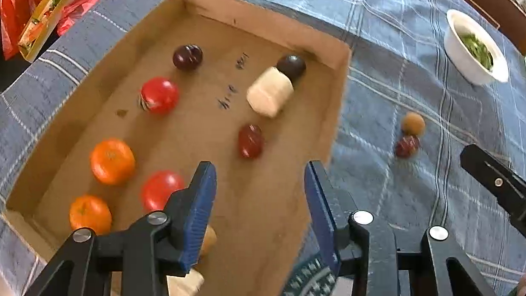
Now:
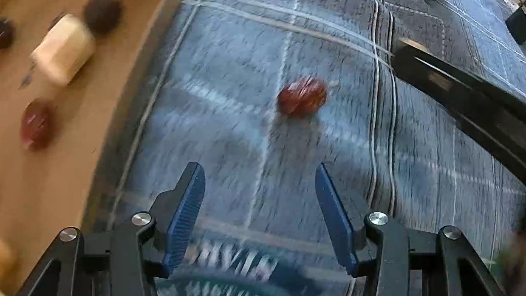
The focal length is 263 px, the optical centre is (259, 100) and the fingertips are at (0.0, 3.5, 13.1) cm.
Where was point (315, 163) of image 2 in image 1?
[409, 183]
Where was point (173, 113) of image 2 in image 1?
[341, 147]
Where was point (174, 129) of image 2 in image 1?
[343, 157]
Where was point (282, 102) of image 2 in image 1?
[397, 150]
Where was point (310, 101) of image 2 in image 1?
[411, 152]
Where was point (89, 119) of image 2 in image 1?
[295, 147]
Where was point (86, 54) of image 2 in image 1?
[288, 99]
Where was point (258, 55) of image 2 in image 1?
[382, 118]
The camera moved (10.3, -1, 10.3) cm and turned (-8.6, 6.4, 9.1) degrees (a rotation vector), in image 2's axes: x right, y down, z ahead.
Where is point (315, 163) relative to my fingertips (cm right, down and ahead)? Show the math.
Match in image 1: (409, 183)
Lens distortion: too large to triangulate
Depth ≈ 14.6 cm
Right of the camera ≈ 3.3 cm
Down from the camera ≈ 3.6 cm
Offset = (right, down, depth) − fingertips = (3.3, 3.6, 14.6) − (0.0, 3.5, 13.1) = (3.3, 0.1, 1.5) cm
Between the fingers? maybe
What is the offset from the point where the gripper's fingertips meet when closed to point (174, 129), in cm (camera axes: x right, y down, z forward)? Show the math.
Match in image 1: (343, 157)
Lens distortion: too large to triangulate
Depth ≈ 14.1 cm
Right of the camera ≈ -4.7 cm
Down from the camera ≈ 1.7 cm
Offset = (right, down, depth) − fingertips = (-4.7, 1.7, 14.1) − (0.0, 3.5, 13.1) = (-4.7, -1.8, 1.0) cm
Between the fingers? no
